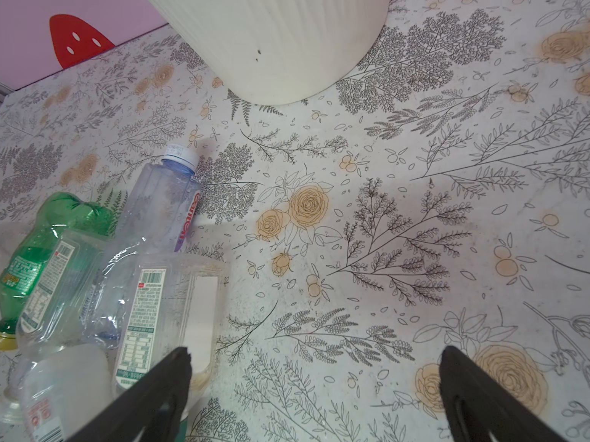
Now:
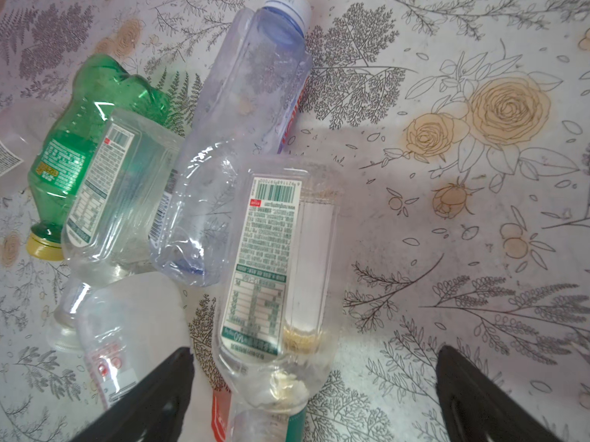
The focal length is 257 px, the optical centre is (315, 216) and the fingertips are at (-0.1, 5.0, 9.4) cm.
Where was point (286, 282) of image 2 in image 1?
[153, 332]
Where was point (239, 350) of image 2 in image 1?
[125, 383]
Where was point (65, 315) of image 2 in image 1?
[13, 391]
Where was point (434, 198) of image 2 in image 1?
[273, 264]
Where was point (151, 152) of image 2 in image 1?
[92, 254]
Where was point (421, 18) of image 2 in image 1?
[265, 152]
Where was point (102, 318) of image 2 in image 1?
[39, 382]
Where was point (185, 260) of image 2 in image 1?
[106, 330]
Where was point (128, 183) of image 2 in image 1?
[73, 279]
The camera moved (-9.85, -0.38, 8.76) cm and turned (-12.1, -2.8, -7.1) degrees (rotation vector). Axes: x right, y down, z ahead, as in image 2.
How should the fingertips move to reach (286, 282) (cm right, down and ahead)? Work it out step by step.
Same point in image 1: (153, 332)
Lens distortion: small
Corrected for the turn = (153, 332) rotated by (12.1, 2.8, 7.1) degrees = (170, 252)
Shift in x = 170 − 286 = -116 px
Pixels from centre = 170 − 315 = -145 px
Depth = (focal length × move right − pixels from centre × move ahead) / shift = (257 × (-9.85) − (-145) × 8.76) / (-116) = (-2531.45 − (-1270.2)) / (-116) = -1261.25 / (-116) = 10.9 cm
Right of the camera ≈ -1.2 cm
Down from the camera ≈ 2.6 cm
Offset = (right, down, depth) − fingertips = (-1.2, 2.6, 10.9) − (-0.1, 5.0, 9.4) = (-1.1, -2.4, 1.5) cm
Between the fingers? no
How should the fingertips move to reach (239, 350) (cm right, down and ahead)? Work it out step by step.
Same point in image 1: (125, 383)
Lens distortion: small
Corrected for the turn = (125, 383) rotated by (12.1, 2.8, 7.1) degrees = (147, 290)
Shift in x = 147 − 239 = -92 px
Pixels from centre = 147 − 315 = -168 px
Depth = (focal length × move right − pixels from centre × move ahead) / shift = (257 × (-9.85) − (-168) × 8.76) / (-92) = (-2531.45 − (-1471.68)) / (-92) = -1059.77 / (-92) = 11.5 cm
Right of the camera ≈ -3.4 cm
Down from the camera ≈ 5.6 cm
Offset = (right, down, depth) − fingertips = (-3.4, 5.6, 11.5) − (-0.1, 5.0, 9.4) = (-3.3, 0.6, 2.1) cm
Between the fingers? no
